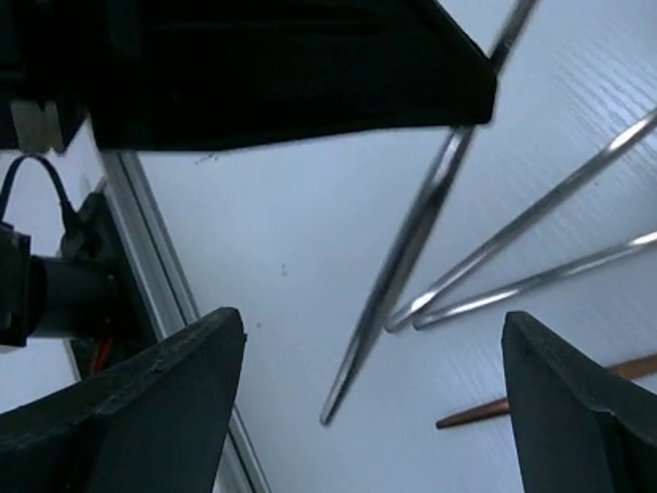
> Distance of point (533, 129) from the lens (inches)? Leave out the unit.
11.3
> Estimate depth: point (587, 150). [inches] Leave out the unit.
10.5
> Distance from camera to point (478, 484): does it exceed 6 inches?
yes
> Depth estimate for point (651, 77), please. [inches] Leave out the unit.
9.9
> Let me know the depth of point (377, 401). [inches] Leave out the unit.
13.0
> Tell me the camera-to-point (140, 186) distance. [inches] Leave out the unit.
20.4
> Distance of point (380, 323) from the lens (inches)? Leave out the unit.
13.2
